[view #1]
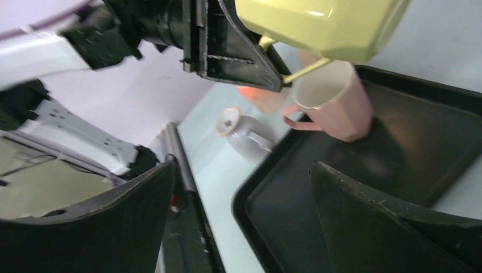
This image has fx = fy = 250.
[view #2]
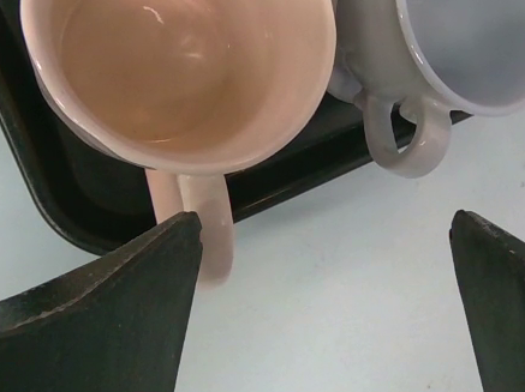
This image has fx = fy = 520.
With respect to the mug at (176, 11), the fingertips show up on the right side of the frame.
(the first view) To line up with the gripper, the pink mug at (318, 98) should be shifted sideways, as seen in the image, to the left.
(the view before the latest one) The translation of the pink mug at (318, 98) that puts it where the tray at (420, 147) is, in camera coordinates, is 11.7 cm right, 7.0 cm down and 4.4 cm back.
